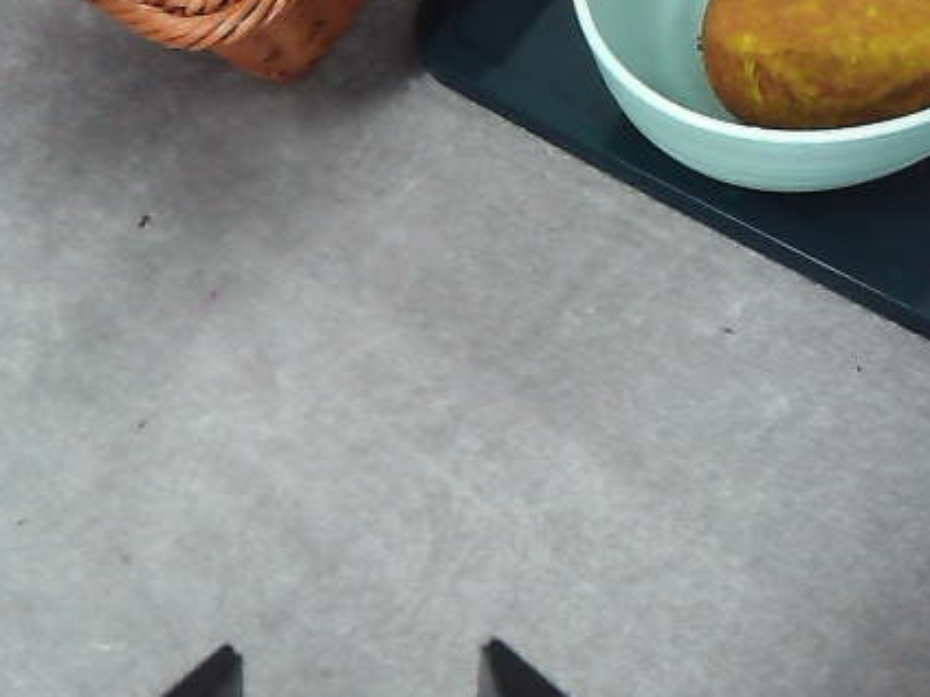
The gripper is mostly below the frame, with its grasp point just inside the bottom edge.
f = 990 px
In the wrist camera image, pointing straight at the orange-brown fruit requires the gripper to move up.
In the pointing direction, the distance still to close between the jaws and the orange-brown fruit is 16 centimeters.
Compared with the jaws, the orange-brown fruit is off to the right.
